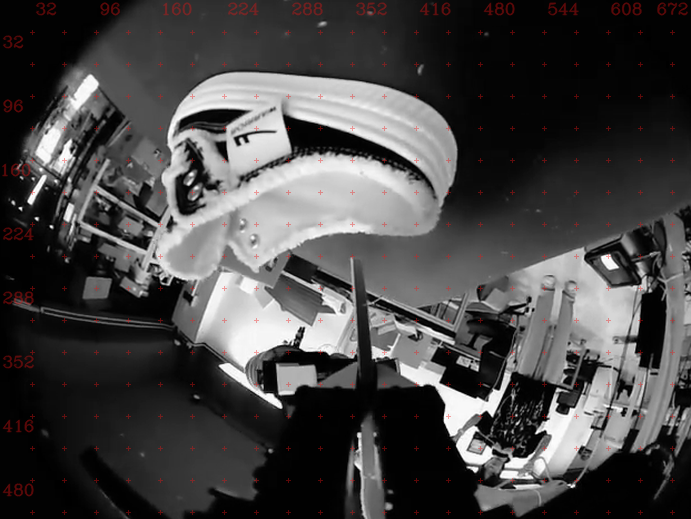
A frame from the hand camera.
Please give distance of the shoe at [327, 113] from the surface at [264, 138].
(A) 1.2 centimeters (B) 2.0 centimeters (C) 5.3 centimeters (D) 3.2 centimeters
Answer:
(D)
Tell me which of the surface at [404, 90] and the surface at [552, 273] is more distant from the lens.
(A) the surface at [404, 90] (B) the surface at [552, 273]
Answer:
(B)
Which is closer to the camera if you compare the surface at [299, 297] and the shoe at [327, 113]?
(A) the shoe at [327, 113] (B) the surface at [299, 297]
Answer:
(A)
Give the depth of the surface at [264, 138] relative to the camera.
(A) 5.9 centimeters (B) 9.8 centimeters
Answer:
(B)
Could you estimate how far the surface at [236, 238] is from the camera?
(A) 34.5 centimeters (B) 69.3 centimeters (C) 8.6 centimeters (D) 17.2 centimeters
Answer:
(D)
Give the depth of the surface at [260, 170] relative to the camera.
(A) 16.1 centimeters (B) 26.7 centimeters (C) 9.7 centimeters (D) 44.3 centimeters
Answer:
(C)
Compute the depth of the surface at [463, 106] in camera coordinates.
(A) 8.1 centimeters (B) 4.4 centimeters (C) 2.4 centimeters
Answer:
(A)
